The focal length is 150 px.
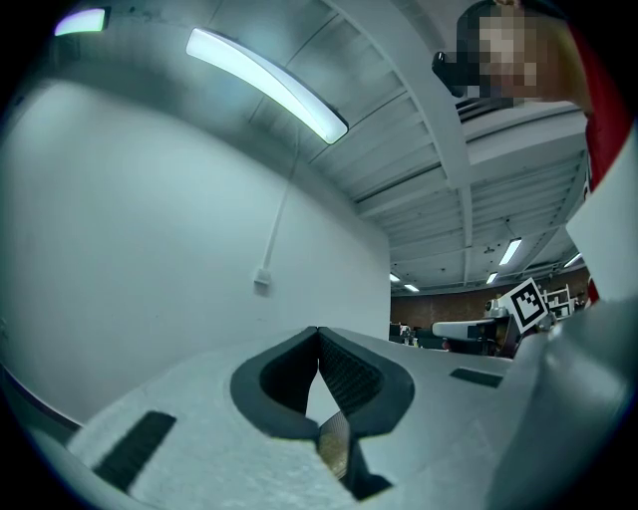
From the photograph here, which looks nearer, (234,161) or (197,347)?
(197,347)

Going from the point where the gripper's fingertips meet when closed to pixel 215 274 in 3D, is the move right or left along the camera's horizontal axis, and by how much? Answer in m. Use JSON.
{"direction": "left", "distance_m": 0.576}

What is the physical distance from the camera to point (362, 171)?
147.5cm

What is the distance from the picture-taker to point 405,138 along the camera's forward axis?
1.034 metres

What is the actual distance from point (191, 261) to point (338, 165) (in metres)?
1.543

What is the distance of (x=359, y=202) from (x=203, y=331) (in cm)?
205.1

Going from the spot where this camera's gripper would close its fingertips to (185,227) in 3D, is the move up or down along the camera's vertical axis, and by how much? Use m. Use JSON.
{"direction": "up", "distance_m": 0.196}

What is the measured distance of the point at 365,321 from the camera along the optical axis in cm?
158.0

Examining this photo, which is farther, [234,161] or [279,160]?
[279,160]

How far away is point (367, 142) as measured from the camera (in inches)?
45.79

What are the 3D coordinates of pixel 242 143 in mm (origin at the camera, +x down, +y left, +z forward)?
(-886, 604, 980)

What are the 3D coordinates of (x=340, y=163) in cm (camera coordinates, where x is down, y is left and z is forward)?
(-94.3, -23.8, 143.2)

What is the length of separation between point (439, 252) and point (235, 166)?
370.3cm

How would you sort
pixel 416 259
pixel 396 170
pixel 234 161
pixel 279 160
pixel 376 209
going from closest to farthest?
pixel 234 161
pixel 279 160
pixel 396 170
pixel 376 209
pixel 416 259

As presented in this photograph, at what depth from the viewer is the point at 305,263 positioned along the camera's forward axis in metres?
1.178

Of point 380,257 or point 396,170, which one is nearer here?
point 396,170

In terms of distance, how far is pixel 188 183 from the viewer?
2.285ft

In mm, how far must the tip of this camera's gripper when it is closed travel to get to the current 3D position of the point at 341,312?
1347

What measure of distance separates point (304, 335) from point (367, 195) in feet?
6.506

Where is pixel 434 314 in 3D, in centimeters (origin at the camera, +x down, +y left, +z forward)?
(218.7, -417.1, 438.4)

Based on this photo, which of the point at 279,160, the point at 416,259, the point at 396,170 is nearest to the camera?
the point at 279,160

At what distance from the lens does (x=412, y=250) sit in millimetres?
2845

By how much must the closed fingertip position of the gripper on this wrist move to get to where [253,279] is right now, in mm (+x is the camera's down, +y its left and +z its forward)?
(108, 405, 775)

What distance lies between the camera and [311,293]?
116.2 cm

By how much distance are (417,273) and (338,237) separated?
12.894 ft

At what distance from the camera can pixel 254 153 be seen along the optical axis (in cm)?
104.3

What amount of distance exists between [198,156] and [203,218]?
46.3cm
